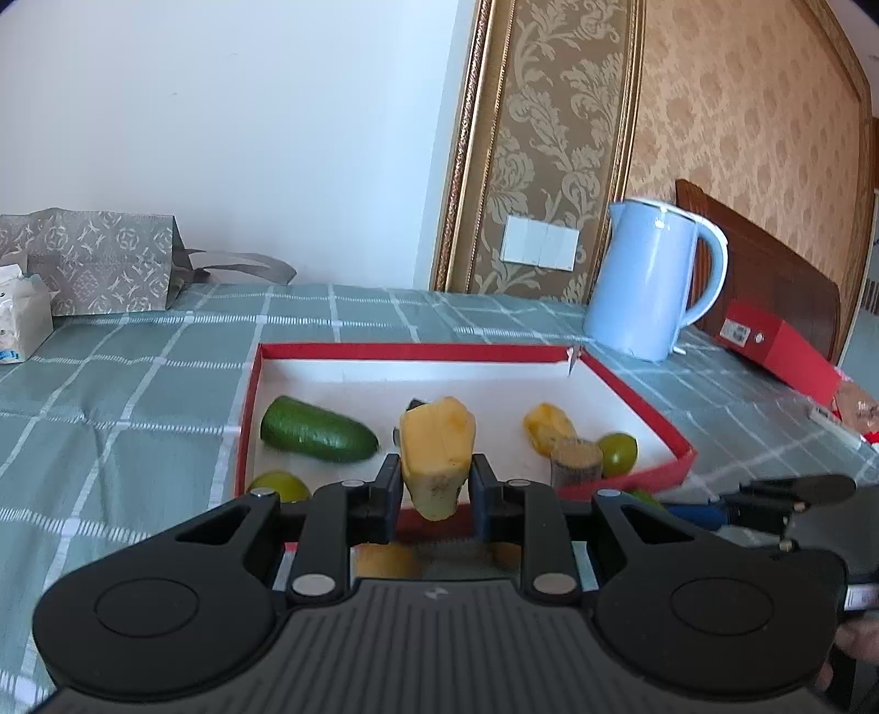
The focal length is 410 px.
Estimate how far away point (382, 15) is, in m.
0.567
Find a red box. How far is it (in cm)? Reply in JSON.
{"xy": [779, 345], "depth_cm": 55.3}
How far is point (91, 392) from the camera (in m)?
0.256
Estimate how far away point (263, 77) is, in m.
0.564
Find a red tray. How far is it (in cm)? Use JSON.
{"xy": [417, 350], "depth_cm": 36.5}
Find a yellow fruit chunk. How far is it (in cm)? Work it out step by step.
Location: (436, 450)
Edges: (430, 403), (451, 516)
Apparent size = √((451 − 430)² + (516 − 403)²) = 115 px
Real size ≈ 4.2 cm
Depth = focal length × real size ÷ apparent size = 410 × 4.2 ÷ 115 = 15.0 cm
